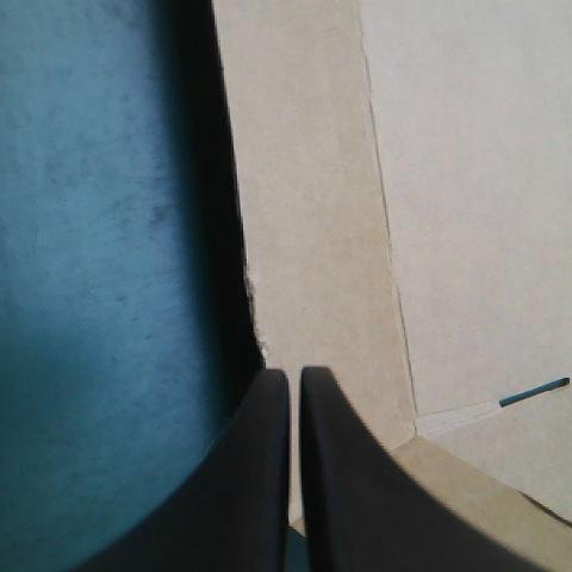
Question: What's the remaining forward stroke to the box at column 486, row 215?
Answer: 0.206 metres

Question: Which side of the fingers is the box at column 486, row 215 on, and how far over?
Answer: 0.107 metres right

